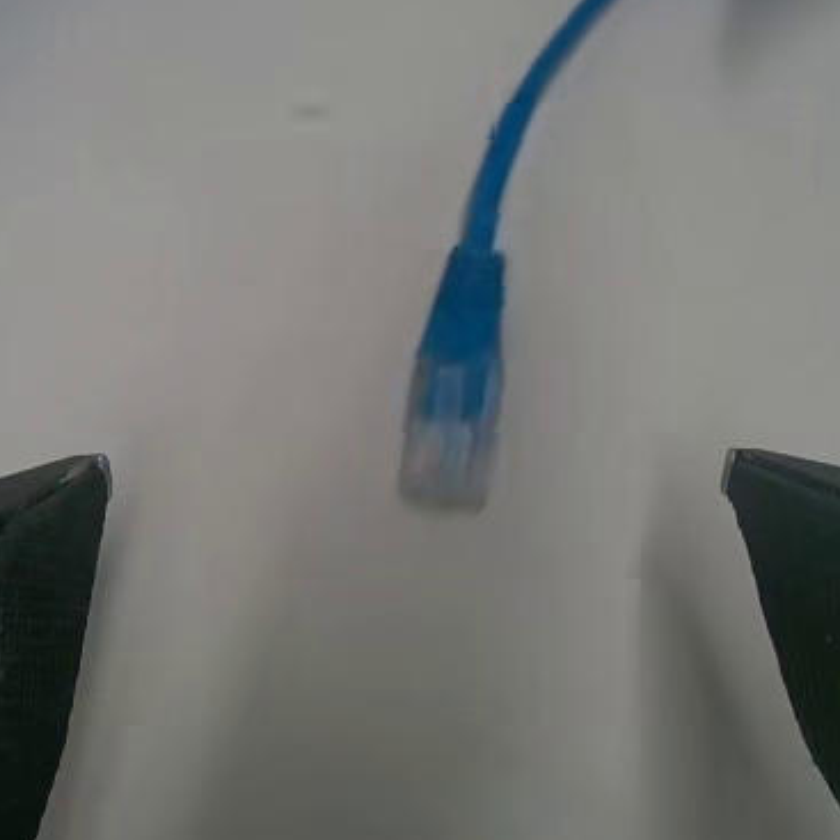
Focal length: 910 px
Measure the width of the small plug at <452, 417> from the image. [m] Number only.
0.012
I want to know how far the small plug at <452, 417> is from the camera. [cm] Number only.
12.7
